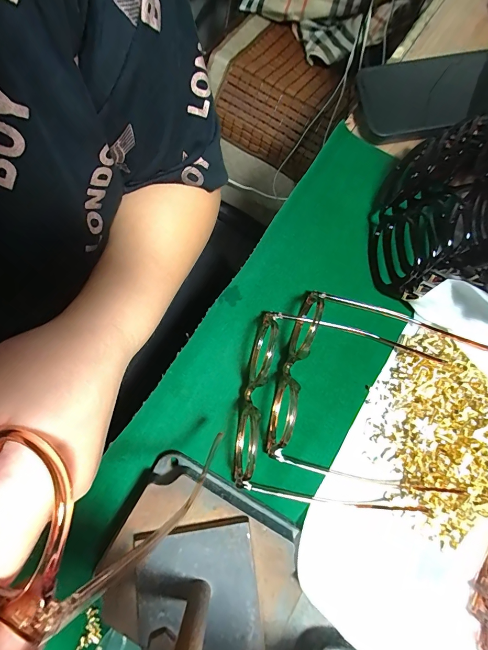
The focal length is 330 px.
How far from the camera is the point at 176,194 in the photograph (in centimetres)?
24.8

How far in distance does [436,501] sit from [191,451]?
0.197 meters

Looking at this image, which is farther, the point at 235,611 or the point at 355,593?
the point at 355,593

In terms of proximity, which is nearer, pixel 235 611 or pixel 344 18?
pixel 235 611

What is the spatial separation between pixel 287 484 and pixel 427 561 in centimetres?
12.4

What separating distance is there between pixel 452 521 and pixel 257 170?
2.771ft

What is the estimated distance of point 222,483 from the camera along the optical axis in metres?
0.263

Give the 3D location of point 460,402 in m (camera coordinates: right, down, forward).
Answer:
(0.175, 0.063, 0.270)

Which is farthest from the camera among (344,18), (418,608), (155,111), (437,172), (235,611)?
(344,18)

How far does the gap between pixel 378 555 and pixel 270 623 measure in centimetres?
10.1

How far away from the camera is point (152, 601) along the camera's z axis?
0.723 ft

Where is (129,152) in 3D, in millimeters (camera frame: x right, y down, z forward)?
(-71, -106, 205)

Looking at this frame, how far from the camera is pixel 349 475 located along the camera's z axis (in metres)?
0.270

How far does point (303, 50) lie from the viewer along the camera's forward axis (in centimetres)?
81.5

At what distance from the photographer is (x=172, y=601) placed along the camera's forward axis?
0.724 ft

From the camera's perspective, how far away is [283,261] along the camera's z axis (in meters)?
0.305

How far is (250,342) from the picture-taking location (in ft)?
0.966

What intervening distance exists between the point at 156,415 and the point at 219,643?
156 millimetres

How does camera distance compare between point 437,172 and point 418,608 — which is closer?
point 418,608

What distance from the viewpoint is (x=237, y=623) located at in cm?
21.8

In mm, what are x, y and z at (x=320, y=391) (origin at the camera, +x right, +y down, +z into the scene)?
(65, 57, 285)

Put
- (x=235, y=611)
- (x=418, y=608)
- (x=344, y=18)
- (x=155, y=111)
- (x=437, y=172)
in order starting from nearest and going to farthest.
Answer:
(x=155, y=111), (x=235, y=611), (x=418, y=608), (x=437, y=172), (x=344, y=18)

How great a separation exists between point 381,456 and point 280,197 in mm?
763
